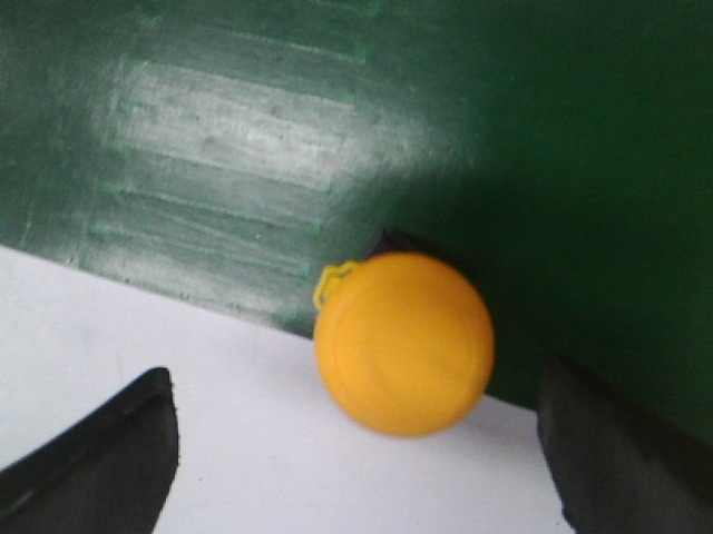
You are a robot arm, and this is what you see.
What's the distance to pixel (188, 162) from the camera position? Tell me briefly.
The range from the camera to pixel (188, 162) is 19.0 cm.
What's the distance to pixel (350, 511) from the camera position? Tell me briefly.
The range from the camera to pixel (350, 511) is 26.5 cm.
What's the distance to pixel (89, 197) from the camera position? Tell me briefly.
The range from the camera to pixel (89, 197) is 19.5 cm.
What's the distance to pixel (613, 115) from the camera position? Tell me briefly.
The range from the camera to pixel (613, 115) is 17.5 cm.
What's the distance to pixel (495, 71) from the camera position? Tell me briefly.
The range from the camera to pixel (495, 71) is 17.7 cm.
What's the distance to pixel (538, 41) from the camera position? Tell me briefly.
The range from the camera to pixel (538, 41) is 17.5 cm.
